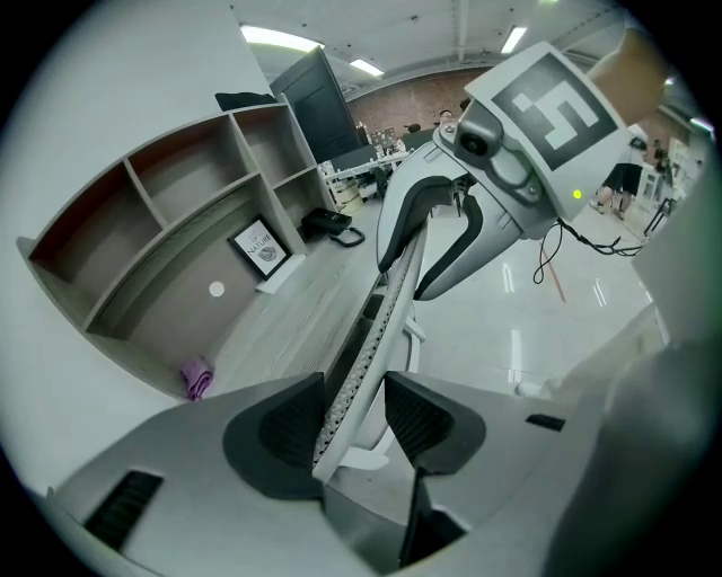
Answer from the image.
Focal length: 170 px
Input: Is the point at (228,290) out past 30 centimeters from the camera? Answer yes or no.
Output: Yes
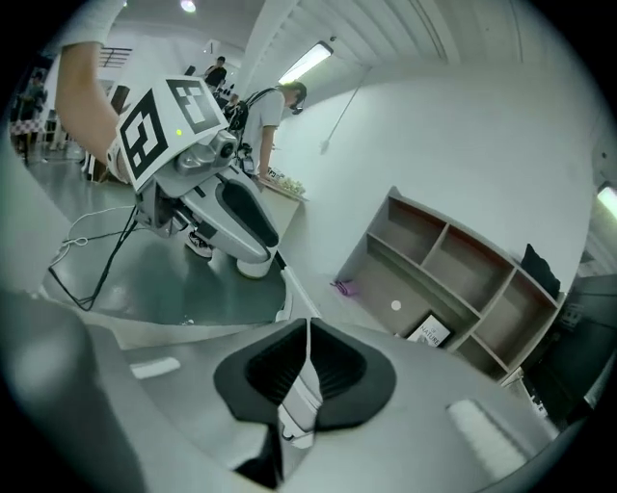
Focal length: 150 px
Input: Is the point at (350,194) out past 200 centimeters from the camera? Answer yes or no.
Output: No
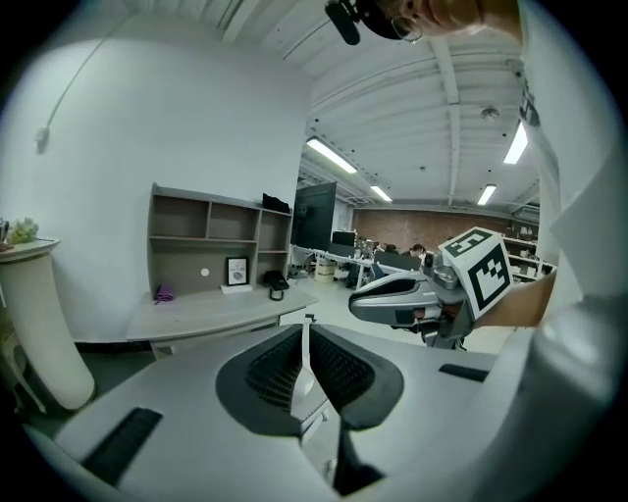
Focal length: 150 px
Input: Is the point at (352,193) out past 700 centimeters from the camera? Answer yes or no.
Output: No
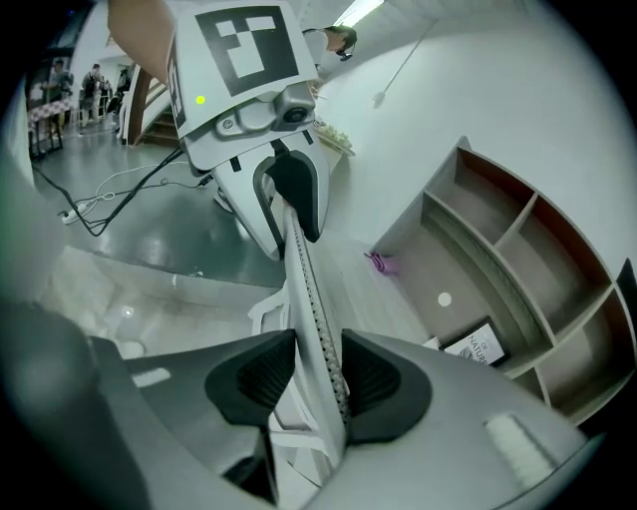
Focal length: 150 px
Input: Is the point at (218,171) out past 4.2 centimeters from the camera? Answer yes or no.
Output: Yes
